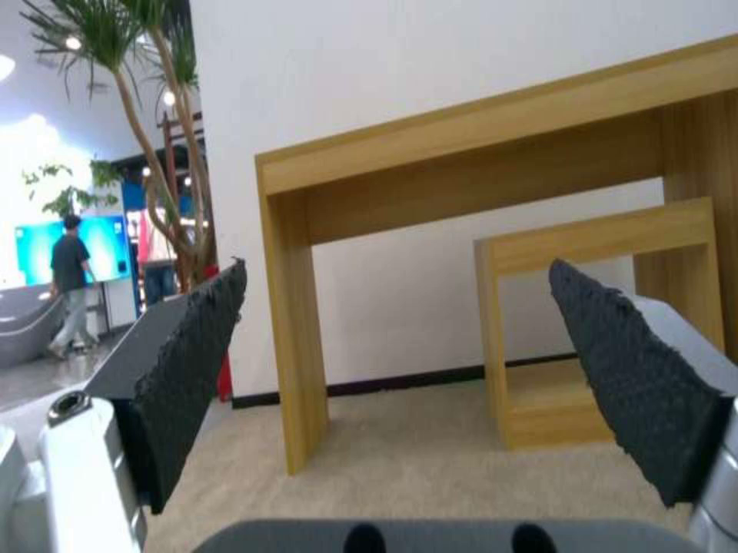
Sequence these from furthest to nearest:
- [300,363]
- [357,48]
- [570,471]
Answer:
[357,48] > [300,363] > [570,471]

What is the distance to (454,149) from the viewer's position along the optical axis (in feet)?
3.375

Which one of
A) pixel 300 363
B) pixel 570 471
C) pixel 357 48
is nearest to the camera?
pixel 570 471

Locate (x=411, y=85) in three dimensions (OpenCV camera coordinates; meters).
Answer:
(0.188, -0.632, 1.628)

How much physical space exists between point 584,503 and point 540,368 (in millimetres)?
562

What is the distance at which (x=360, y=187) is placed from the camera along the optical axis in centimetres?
138.4

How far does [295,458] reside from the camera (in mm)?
1146

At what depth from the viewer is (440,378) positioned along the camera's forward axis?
1.661 meters

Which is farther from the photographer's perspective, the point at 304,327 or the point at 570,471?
the point at 304,327

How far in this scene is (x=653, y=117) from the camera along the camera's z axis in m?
1.211

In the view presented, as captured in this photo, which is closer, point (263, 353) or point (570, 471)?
point (570, 471)

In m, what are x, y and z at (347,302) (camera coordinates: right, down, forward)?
(-0.098, 0.091, 1.736)

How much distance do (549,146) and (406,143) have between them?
56.2 centimetres

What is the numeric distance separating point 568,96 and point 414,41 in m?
0.827

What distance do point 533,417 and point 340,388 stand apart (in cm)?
92.5

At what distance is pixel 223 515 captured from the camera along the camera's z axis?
1.005m

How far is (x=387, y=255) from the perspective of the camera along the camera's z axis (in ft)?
5.601

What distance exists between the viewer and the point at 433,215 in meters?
1.361

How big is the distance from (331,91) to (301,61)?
0.579ft

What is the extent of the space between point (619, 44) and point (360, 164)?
1.219 metres

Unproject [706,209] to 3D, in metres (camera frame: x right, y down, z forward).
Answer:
(0.879, -0.133, 0.956)

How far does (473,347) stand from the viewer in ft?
5.394
